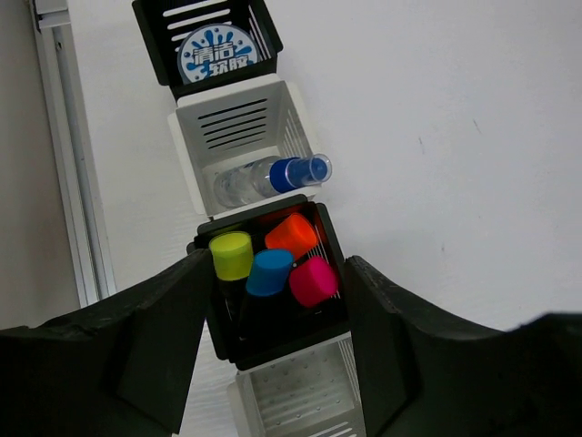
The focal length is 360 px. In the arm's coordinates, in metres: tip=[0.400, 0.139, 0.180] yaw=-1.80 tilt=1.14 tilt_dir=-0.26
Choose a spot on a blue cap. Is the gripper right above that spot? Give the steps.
Blue cap: pixel (271, 264)
Going straight down, the gripper lands at: (273, 279)
Gap right in the picture ~ -0.002 m
Gap up in the picture ~ 0.009 m
Picture right, in the arm's axes = (cos(yaw), sin(yaw)) = (cos(-1.80), sin(-1.80)) = (-0.227, -0.974)
Picture up, in the arm's axes = (-sin(yaw), cos(yaw)) = (0.974, -0.227)
Move = gap right * picture right + gap up * picture up = -0.002 * (-0.227, -0.974) + 0.009 * (0.974, -0.227) = (0.009, 0.000) m
Goal = tip + move = (0.400, 0.139) + (0.009, 0.000) = (0.409, 0.139) m
Length of the move = sqrt(0.009**2 + 0.000**2) = 0.009 m
Lined up (within 0.02 m)? 0.009 < 0.02, so yes
